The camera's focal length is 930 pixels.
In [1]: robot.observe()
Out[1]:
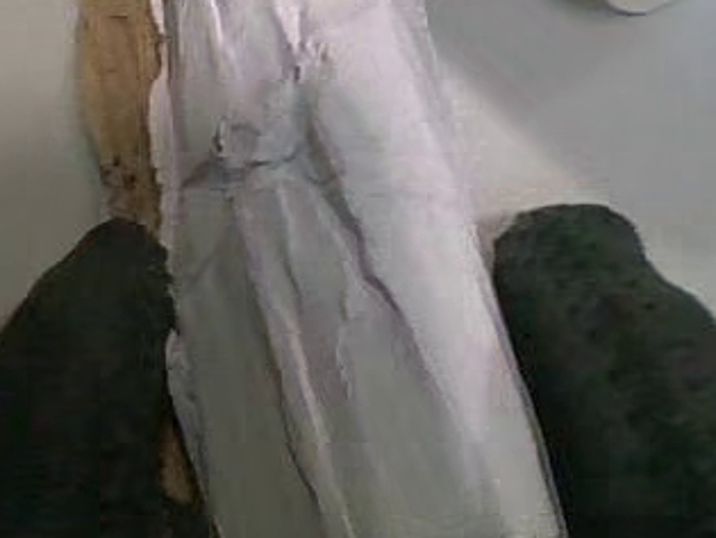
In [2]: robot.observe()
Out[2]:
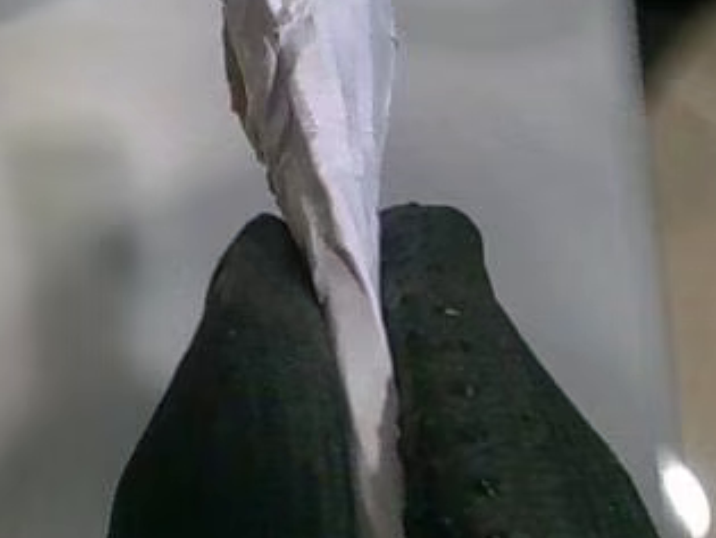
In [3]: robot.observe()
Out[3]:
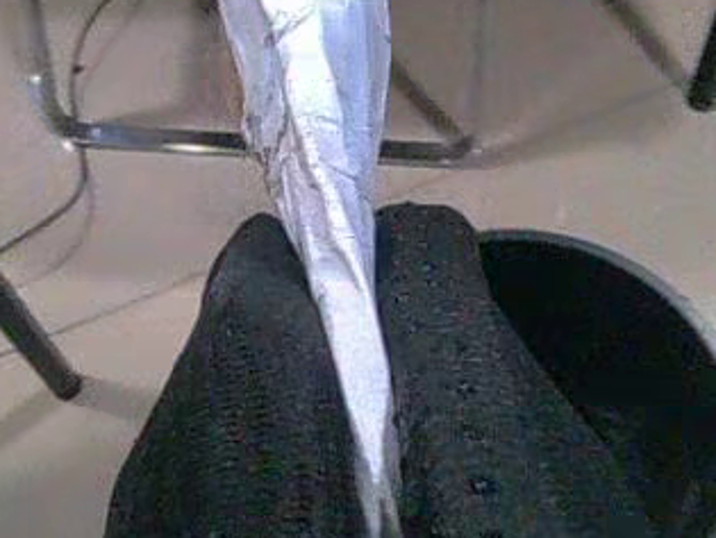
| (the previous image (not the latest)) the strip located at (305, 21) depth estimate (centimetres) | 8.6 |
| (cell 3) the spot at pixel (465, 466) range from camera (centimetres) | 6.3 |
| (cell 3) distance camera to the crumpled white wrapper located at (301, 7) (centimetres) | 8.5 |
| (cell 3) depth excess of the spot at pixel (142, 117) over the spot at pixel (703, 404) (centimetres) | 39.2 |
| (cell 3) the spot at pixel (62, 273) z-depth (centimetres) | 87.5 |
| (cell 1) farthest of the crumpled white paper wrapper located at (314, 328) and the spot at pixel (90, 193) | spot at pixel (90, 193) |
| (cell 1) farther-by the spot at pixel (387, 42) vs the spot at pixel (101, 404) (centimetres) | 2.1 |
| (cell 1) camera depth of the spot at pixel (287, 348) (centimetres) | 8.0 |
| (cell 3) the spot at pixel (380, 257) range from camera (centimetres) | 8.0 |
